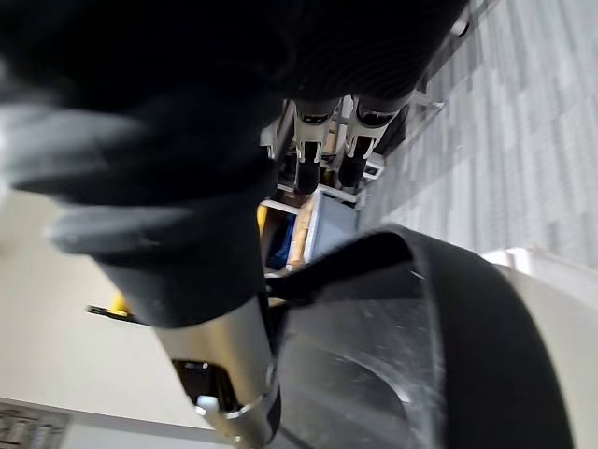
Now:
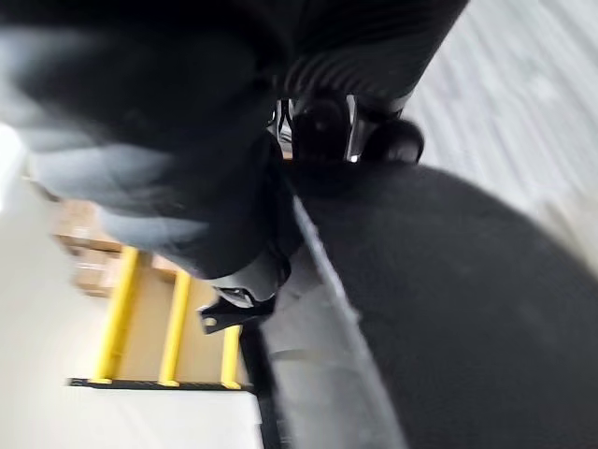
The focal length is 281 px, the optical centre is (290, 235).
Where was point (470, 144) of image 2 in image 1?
[516, 143]
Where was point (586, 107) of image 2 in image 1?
out of view
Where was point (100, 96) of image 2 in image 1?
on the gripper
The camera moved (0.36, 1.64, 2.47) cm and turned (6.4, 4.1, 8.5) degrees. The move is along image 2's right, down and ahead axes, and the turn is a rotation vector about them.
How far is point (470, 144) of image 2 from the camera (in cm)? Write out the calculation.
In image 1: (516, 143)
Lens distortion: small
With the camera's turn undone = (516, 143) rotated by (-6.4, -4.1, -8.5) degrees = (466, 152)
Shift in y = 152 − 144 = 8 px, too small to triangulate
Estimated depth ≈ 89.3 cm
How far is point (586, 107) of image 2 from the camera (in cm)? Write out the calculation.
In image 1: out of view, so can't triangulate
Estimated depth ≈ 59.9 cm
